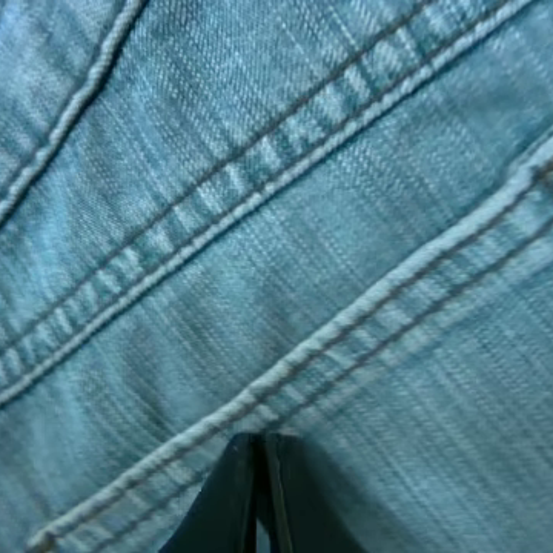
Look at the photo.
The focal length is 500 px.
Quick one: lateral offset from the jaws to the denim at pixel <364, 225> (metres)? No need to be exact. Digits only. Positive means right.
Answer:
0.02
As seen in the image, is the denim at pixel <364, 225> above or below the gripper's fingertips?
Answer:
above
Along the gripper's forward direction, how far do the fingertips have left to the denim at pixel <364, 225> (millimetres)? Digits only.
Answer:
17
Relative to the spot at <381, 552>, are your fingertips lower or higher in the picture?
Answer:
higher
